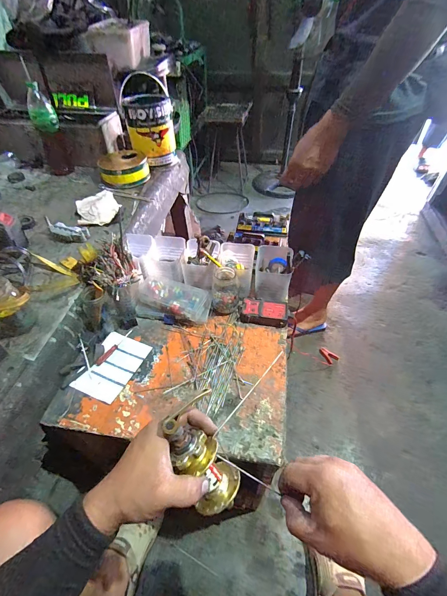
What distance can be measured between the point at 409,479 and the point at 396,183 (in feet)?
6.895

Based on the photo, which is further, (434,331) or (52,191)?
(434,331)

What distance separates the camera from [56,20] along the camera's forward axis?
1011 millimetres

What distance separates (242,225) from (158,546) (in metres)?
1.253

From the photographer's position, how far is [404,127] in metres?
0.639

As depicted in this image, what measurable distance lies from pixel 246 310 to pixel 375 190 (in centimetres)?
47.3

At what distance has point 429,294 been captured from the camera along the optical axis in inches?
55.79

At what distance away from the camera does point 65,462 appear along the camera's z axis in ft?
1.925

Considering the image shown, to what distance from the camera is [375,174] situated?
2.367 feet

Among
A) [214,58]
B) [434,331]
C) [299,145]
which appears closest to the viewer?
[299,145]

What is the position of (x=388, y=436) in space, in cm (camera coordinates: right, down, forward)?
(54.8, 46.0, 96.1)

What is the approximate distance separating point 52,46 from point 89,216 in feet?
2.261

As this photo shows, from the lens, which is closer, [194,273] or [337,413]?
[194,273]

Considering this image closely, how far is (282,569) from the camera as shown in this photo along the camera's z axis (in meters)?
0.738

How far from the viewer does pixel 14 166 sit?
1.057 meters

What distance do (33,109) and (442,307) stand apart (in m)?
1.806

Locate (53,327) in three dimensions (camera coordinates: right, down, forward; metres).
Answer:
(-0.342, 0.059, 0.582)

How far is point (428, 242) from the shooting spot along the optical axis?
1692 millimetres

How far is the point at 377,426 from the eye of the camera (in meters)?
0.984

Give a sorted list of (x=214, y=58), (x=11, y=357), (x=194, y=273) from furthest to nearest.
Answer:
(x=214, y=58) > (x=194, y=273) > (x=11, y=357)

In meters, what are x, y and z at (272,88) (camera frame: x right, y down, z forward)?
(0.345, -1.468, 2.031)

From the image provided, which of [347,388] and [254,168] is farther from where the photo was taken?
[254,168]

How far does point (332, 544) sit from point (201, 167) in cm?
218.2
